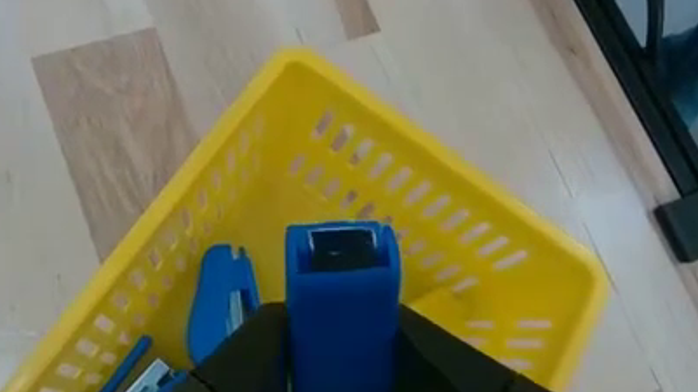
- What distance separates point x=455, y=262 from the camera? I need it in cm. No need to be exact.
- 19 cm
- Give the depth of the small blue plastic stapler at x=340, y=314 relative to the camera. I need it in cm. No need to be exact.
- 9 cm
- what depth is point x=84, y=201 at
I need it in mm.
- 183 mm
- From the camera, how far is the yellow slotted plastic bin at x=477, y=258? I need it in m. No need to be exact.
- 0.18 m
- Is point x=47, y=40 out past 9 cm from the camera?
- Yes
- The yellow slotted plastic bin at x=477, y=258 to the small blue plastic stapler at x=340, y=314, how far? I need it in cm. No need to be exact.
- 10 cm
